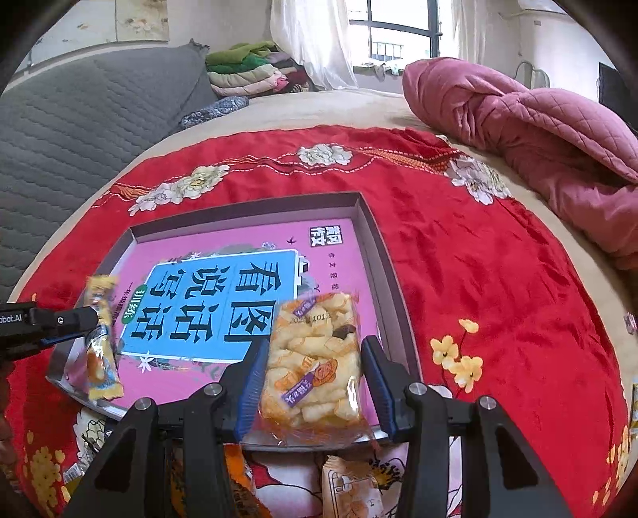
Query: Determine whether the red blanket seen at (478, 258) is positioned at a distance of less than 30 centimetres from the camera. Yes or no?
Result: Yes.
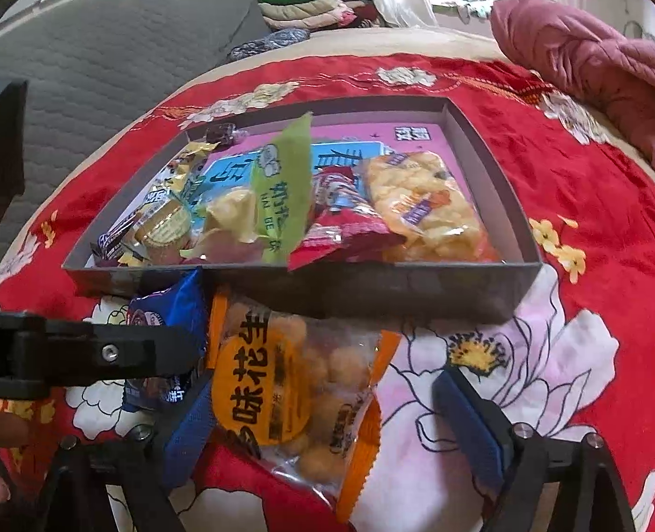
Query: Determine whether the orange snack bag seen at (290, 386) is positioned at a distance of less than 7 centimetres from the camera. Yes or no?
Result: No.
